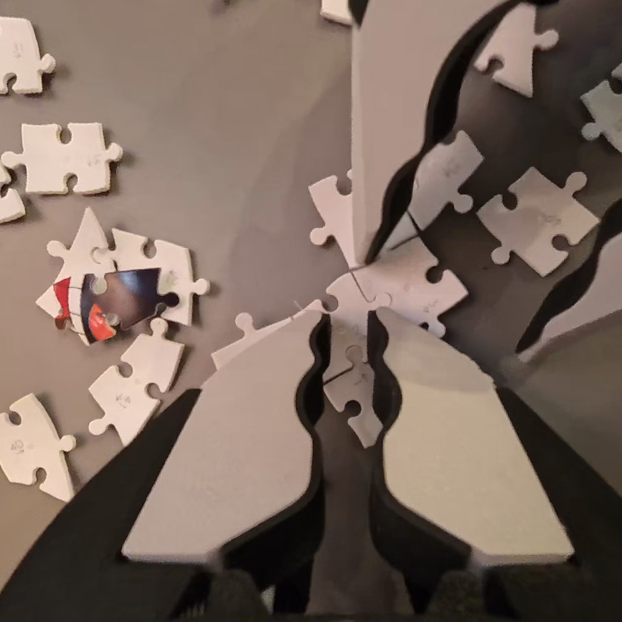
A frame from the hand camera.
**Question:** Between the surface at 249,215 and the surface at 52,540, which is nearer the lens?
**Answer:** The surface at 52,540.

**Question:** Is the surface at 273,296 nearer to the camera than the surface at 317,621, or the other way round?
**Answer:** The surface at 317,621.

**Question:** Which is the closer of the two, the surface at 591,269 or the surface at 448,194?
**Answer:** The surface at 591,269.

**Question:** Distance of the surface at 323,554 from the lens? Report lengths in cm. A rough figure will do.
**Answer:** 14 cm.

**Question:** Measure the surface at 317,621 to the surface at 448,194, straight line. Report lengths in cm. A rough figure will do.
**Answer:** 13 cm.

